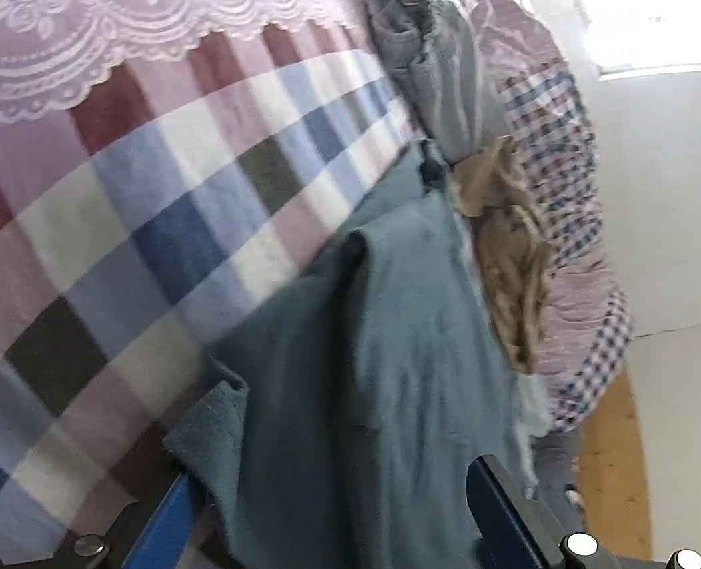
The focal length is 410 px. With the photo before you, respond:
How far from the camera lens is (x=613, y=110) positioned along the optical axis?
44.48 inches

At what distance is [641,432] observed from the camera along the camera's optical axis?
1195mm

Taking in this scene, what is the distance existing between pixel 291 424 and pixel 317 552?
6.3 cm

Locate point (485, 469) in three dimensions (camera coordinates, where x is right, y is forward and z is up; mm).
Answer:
(36, 96, -47)

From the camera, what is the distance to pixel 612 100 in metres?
1.113

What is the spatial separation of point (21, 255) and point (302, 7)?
183mm

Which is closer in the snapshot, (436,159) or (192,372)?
(192,372)

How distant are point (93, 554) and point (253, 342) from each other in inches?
3.16

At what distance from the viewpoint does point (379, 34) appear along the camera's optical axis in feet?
1.270

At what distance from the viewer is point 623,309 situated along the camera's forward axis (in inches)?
41.53

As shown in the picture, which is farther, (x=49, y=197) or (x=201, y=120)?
(x=201, y=120)

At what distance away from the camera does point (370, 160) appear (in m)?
0.217

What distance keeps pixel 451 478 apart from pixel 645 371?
5.614ft

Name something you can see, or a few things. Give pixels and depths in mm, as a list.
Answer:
- bed (89,238): 93 mm
- teal garment (382,372): 155 mm

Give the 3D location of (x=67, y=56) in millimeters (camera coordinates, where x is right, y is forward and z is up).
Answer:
(-76, 81, 68)

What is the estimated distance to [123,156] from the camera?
0.319 ft

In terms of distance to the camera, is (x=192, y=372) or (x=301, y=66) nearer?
(x=192, y=372)

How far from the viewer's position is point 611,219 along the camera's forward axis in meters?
1.352
